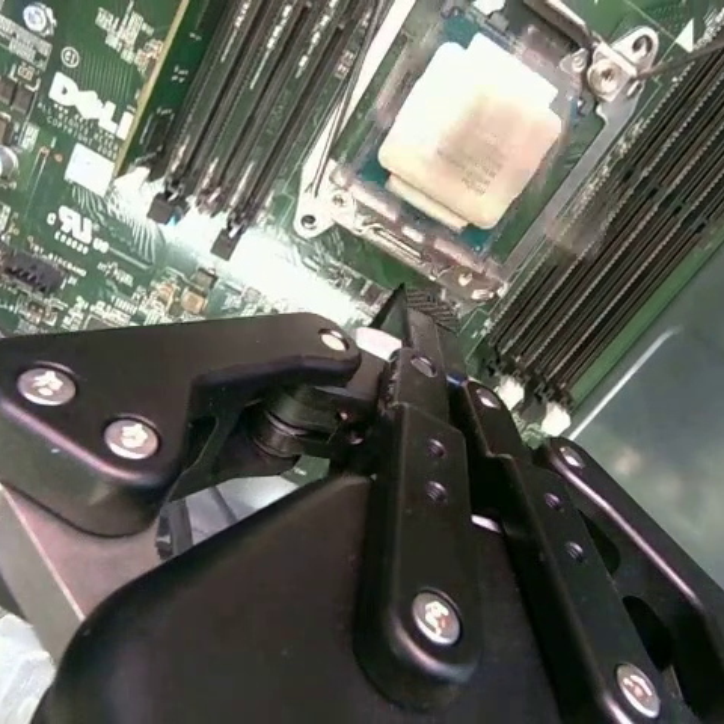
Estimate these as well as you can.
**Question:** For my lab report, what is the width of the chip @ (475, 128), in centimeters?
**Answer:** Close to 4.4 cm.

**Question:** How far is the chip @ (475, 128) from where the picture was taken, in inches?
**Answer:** The camera is 6.8 in from the chip @ (475, 128).

